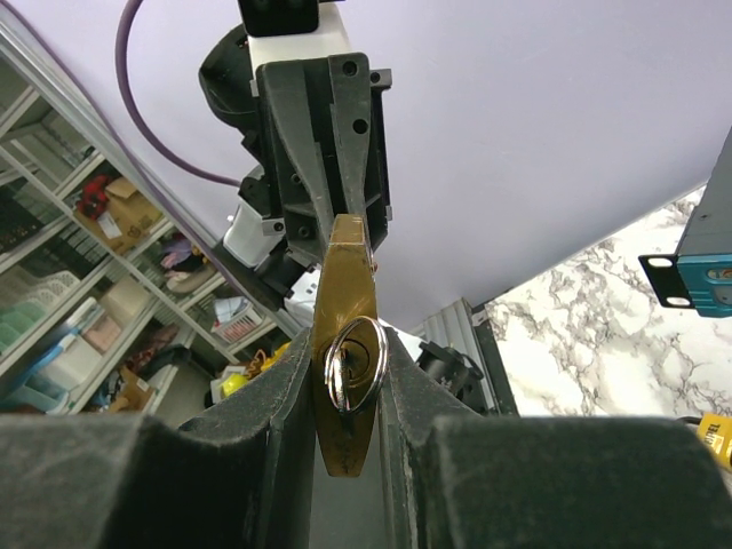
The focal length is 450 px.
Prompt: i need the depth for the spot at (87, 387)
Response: 1.971 m

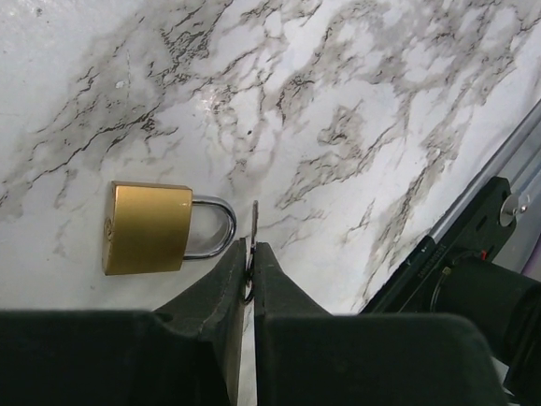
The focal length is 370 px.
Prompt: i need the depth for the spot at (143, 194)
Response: 0.139 m

